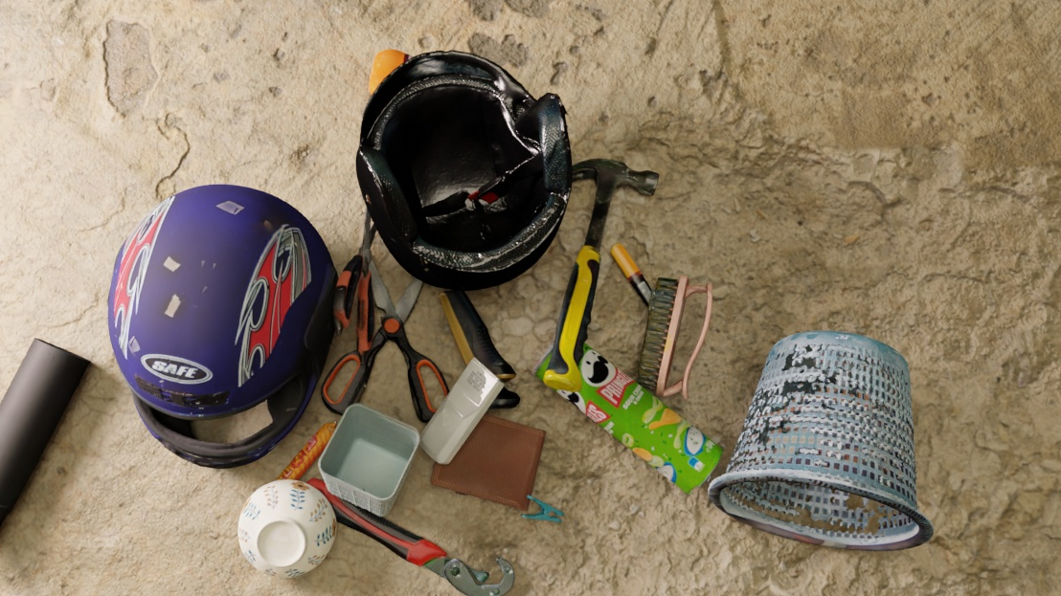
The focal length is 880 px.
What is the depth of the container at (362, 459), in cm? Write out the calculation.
Edge pixels: (385, 414), (346, 501)
Physical size parallel to the image plane ≈ 10.9 cm
Size in pixels = √((385 − 346)² + (501 − 414)²) = 95 px
Distance = focal length × physical size ÷ size in pixels = 880 × 10.9 ÷ 95 = 101.0 cm
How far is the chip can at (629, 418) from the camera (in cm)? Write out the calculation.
Edge pixels: (579, 361), (716, 466)
Physical size parallel to the image plane ≈ 20.3 cm
Size in pixels = √((716 − 579)² + (466 − 361)²) = 173 px
Distance = focal length × physical size ÷ size in pixels = 880 × 20.3 ÷ 173 = 103.3 cm
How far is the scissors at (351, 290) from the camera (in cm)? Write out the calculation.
Edge pixels: (366, 212), (357, 349)
Physical size parallel to the image plane ≈ 16.2 cm
Size in pixels = √((366 − 357)² + (349 − 212)²) = 137 px
Distance = focal length × physical size ÷ size in pixels = 880 × 16.2 ÷ 137 = 104.1 cm
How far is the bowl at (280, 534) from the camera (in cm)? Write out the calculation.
Edge pixels: (237, 528), (335, 528)
Physical size parallel to the image plane ≈ 11.2 cm
Size in pixels = 335 − 237 = 98 px
Distance = focal length × physical size ÷ size in pixels = 880 × 11.2 ÷ 98 = 100.6 cm
